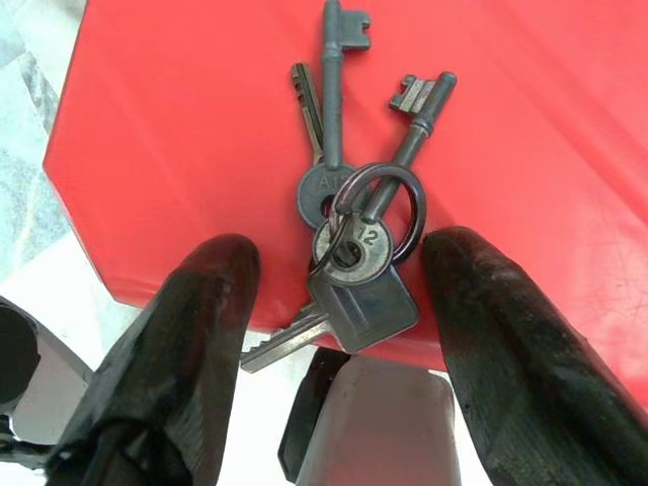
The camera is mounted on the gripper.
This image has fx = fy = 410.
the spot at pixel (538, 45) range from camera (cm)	10.1
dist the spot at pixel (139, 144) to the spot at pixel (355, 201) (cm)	7.1
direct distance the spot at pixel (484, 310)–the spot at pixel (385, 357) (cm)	3.7
